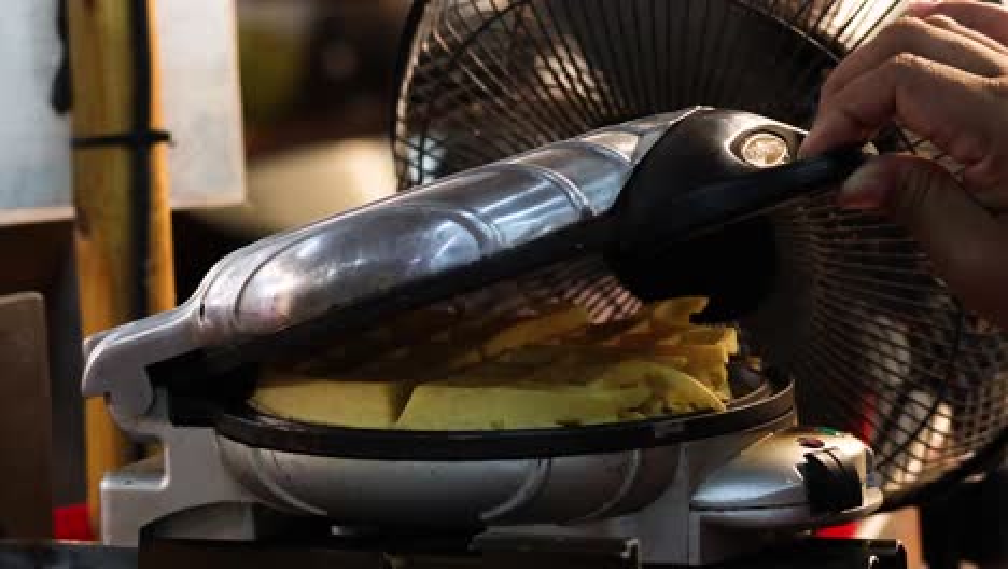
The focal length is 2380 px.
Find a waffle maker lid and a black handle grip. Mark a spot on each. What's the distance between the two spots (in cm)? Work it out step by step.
Waffle maker lid: at (459, 257), depth ≈ 86.0 cm
Black handle grip: at (718, 177), depth ≈ 86.1 cm
Gap across the image ≈ 9.8 cm
Depth gap = 86.1 − 86.0 = 0.1 cm
Distance = √(gap across the image² + depth gap²) = √(9.8² + 0.1²) = 9.8 cm
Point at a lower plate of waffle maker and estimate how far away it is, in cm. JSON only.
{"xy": [511, 440], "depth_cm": 87.8}
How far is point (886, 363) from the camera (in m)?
1.095
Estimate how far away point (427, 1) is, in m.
1.130
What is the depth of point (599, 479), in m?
0.879
